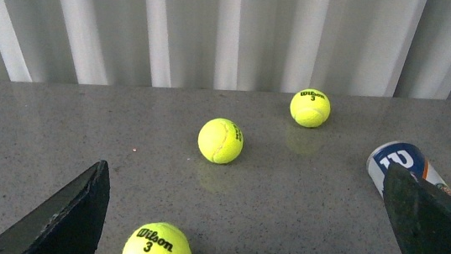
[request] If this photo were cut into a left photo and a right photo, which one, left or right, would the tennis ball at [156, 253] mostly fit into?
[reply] left
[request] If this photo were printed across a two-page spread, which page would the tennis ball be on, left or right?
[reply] left
